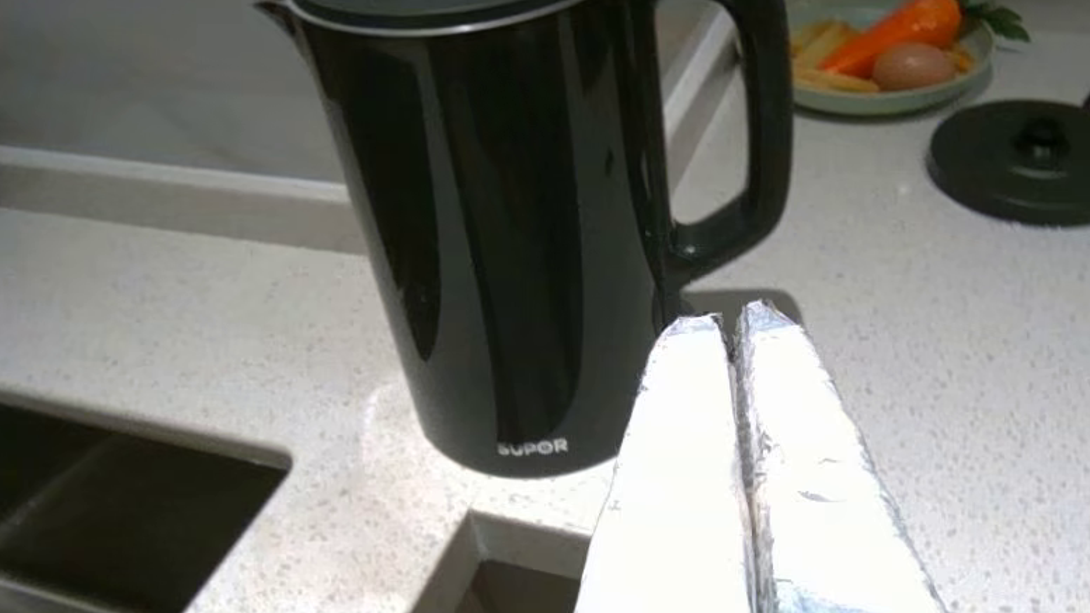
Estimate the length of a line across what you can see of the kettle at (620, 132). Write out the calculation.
Actual size ≈ 18.7 cm
Endpoints: (365, 233), (788, 67)
Size in pixels = √((788 − 365)² + (233 − 67)²) = 454 px
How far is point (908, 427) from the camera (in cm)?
45.9
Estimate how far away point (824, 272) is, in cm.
55.1
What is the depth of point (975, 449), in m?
0.445
